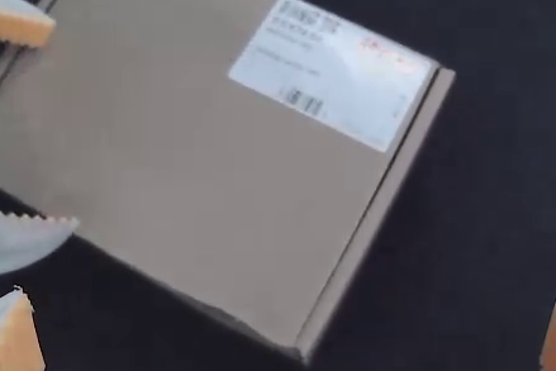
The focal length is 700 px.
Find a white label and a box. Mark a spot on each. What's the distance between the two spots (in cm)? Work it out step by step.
White label: pixel (332, 70), depth ≈ 27.0 cm
Box: pixel (228, 133), depth ≈ 26.8 cm
Offset in the image plane ≈ 4.8 cm
Depth offset = 27.0 - 26.8 = 0.2 cm
Straight-line distance = √(offset in the image plane² + depth offset²) = √(4.8² + 0.2²) = 4.8 cm
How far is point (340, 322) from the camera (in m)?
0.33
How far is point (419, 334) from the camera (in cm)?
33.0
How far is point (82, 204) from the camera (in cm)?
26.6
